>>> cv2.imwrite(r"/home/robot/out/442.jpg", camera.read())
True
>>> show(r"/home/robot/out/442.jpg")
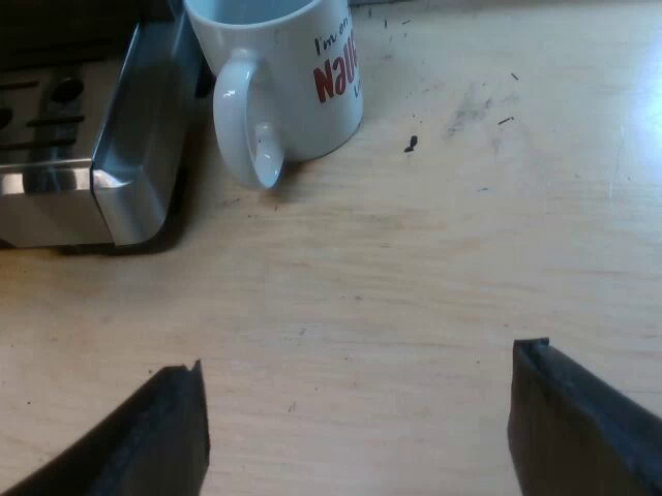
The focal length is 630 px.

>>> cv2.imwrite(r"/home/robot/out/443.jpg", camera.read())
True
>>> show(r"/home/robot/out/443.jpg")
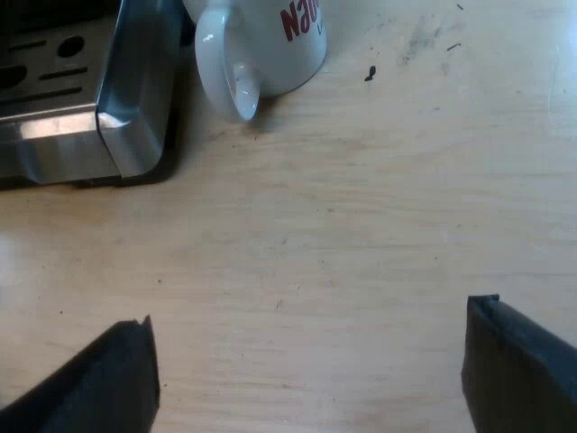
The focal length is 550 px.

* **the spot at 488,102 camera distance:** 33.4 cm
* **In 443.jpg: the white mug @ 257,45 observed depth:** 33.3 cm
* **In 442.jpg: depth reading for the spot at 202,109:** 40.9 cm
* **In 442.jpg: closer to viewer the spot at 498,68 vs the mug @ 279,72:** The mug @ 279,72
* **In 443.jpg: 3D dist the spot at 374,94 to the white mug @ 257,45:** 8.1 cm
